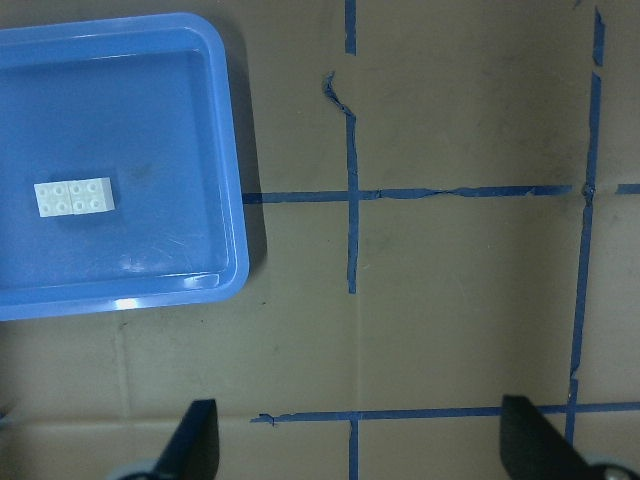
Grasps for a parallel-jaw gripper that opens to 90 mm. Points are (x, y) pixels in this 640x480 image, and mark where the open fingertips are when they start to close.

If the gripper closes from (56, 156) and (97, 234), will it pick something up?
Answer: Yes

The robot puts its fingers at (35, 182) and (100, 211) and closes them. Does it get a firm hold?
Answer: No

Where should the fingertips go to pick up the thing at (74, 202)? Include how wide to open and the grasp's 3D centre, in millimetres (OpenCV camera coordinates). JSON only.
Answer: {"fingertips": [[74, 169], [83, 223]], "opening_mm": 53, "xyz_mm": [-245, -40, 458]}

